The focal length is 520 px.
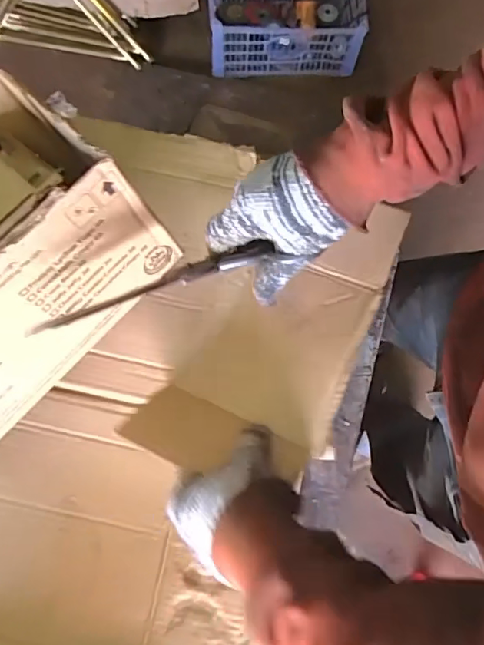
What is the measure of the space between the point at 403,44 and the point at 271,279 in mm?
1274

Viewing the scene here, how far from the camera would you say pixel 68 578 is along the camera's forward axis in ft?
1.731

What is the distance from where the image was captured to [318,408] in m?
0.523

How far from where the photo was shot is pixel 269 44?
1260mm

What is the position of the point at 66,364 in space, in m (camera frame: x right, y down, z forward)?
(-0.159, 0.036, 0.488)

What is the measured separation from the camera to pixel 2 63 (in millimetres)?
1291

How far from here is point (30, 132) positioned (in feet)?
1.606

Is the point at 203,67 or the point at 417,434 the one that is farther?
the point at 203,67

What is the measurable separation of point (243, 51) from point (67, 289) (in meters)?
1.091

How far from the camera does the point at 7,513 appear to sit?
21.19 inches

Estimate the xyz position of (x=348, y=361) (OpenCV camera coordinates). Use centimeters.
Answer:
(10.7, 3.7, 52.4)

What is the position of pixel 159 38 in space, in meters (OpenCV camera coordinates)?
(-0.216, -0.749, 1.299)

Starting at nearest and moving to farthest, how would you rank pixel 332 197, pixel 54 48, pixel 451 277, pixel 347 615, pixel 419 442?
pixel 347 615 < pixel 332 197 < pixel 451 277 < pixel 419 442 < pixel 54 48

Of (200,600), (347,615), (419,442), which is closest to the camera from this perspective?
(347,615)

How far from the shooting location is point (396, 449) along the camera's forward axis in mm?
849

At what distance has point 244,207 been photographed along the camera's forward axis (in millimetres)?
389

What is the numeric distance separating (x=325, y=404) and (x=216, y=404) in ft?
0.356

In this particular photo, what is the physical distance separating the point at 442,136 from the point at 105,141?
380 millimetres

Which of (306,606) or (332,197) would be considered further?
(332,197)

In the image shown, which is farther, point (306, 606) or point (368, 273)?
point (368, 273)

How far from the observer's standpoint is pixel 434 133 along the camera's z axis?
13.57 inches

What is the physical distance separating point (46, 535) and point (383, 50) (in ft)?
4.592

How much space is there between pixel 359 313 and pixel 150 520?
0.291 metres
